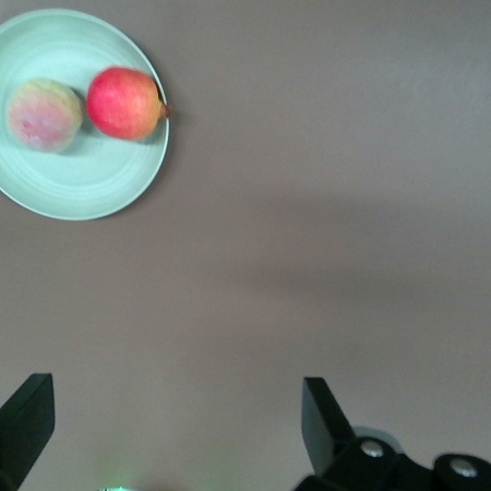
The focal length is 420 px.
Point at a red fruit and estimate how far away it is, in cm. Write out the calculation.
Location: (123, 103)
Endpoints: (97, 75), (152, 130)
Apparent span = √((152 − 97)² + (130 − 75)²) = 78 px
True span ≈ 7.6 cm
Distance = focal length × true span ÷ apparent span = 420 × 7.6 ÷ 78 = 40.9 cm
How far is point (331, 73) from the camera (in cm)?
48.3
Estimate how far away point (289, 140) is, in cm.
50.5
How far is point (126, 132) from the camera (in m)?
0.437
